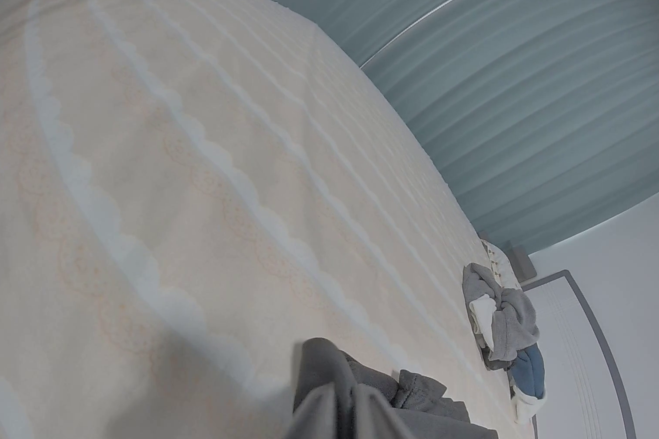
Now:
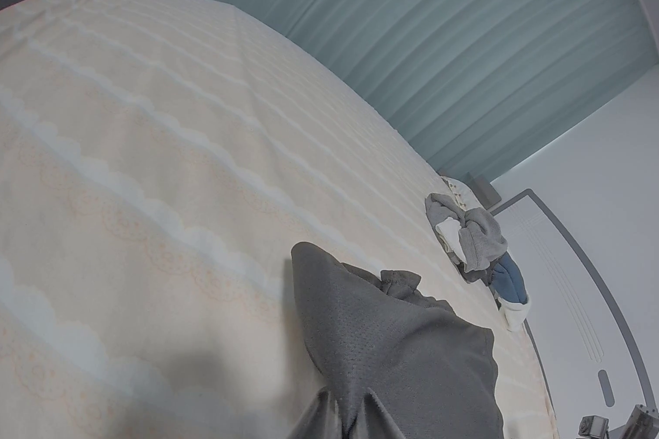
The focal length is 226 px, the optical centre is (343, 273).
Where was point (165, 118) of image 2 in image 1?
[189, 124]
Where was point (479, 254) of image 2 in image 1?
[509, 345]
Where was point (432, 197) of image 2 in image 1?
[472, 267]
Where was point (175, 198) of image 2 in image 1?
[160, 239]
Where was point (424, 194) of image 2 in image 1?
[464, 262]
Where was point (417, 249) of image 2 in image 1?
[446, 332]
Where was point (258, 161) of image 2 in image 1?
[288, 201]
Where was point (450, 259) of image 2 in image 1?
[477, 342]
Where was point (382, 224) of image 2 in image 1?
[416, 299]
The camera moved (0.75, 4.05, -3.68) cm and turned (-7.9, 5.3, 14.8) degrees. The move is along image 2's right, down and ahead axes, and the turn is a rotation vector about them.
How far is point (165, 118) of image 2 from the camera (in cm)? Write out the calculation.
Match in image 1: (189, 124)
Lens distortion: too large to triangulate
Estimated depth: about 12.4 cm
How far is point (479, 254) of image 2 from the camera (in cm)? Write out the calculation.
Match in image 1: (509, 345)
Lens distortion: too large to triangulate
Estimated depth: about 40.4 cm
